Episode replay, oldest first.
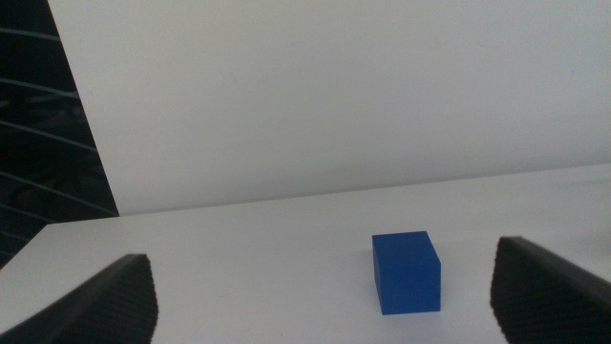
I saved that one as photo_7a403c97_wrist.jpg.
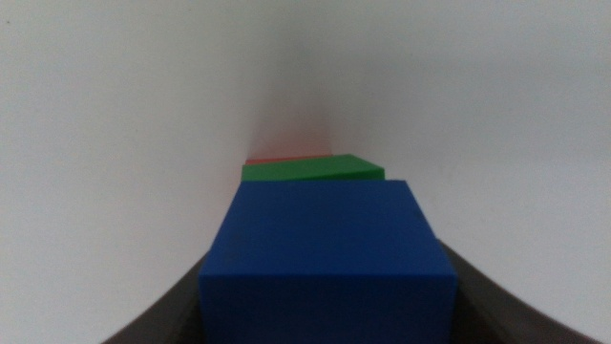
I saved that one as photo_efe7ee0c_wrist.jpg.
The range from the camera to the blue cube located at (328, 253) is 0.10 m.
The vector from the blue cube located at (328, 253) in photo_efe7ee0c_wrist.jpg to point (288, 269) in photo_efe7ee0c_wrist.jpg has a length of 0.01 m.
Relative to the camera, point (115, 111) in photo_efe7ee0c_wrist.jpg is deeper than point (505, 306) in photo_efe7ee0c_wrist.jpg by 0.16 m.
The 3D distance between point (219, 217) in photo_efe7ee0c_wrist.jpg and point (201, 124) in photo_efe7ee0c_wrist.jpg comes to 0.05 m.
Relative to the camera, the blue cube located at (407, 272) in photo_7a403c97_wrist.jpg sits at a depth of 0.35 m.
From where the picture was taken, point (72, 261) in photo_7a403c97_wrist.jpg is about 0.51 m away.
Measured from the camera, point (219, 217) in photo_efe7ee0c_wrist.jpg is 0.25 m away.
